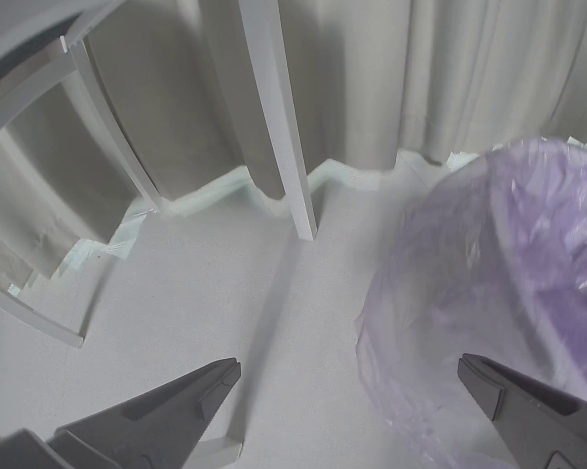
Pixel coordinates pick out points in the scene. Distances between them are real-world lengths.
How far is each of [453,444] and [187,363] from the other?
362mm

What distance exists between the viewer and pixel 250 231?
1.415 ft

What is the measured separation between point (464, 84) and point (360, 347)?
47.8cm

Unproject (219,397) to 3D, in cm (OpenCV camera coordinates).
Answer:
(-3.1, 6.2, 8.0)

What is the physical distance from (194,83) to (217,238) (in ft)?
0.91

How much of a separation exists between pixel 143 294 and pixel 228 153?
319 millimetres

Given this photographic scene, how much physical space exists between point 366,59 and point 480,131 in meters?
0.31

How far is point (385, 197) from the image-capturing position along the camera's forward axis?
436mm

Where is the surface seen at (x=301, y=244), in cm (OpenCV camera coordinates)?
(1.2, 1.6, 38.9)

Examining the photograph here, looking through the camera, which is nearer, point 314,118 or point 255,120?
point 255,120

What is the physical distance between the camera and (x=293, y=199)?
1.048 feet

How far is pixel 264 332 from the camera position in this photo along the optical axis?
12.27 inches

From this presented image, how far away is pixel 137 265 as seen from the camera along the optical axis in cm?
44.8

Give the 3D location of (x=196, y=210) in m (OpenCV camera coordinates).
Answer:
(-0.210, -0.052, 0.506)

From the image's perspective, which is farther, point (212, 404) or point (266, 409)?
point (266, 409)

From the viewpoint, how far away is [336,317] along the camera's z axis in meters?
0.30

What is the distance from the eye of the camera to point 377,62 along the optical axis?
29.7cm

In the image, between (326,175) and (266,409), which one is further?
(326,175)

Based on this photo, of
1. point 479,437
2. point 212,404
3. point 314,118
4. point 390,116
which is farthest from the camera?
point 314,118

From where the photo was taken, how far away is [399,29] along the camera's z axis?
0.815 feet

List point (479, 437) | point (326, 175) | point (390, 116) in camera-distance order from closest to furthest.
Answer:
point (479, 437)
point (390, 116)
point (326, 175)

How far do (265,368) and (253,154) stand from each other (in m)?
0.32

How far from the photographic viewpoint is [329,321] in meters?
0.30
